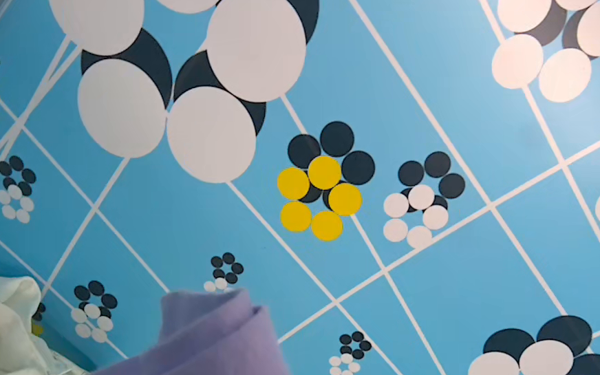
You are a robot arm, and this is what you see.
Check whether the spot at [313, 14] lies at a greater depth than the spot at [3, 179].
No
For this image, is the spot at [77, 267] less than 44 inches away from the camera?
Yes
Between the spot at [3, 179] and the spot at [110, 144], what's the distance, in inches? Tell me briefly.
About 5 inches, straight-line.
Between the spot at [434, 351] and the spot at [313, 14], how far is it, in inches? Tell me briefly.
About 14 inches apart.
Depth estimate for the spot at [529, 279], please. Measure in inches. Tell me briefly.
Estimated at 19 inches.
How long would a straight line from the spot at [77, 267] to the spot at [529, 279] be, in inches? Tell me briefly.
~20 inches
Please report the distance between the lens and the spot at [110, 144]. Measure in inches. Tell me briefly.
Estimated at 19 inches.
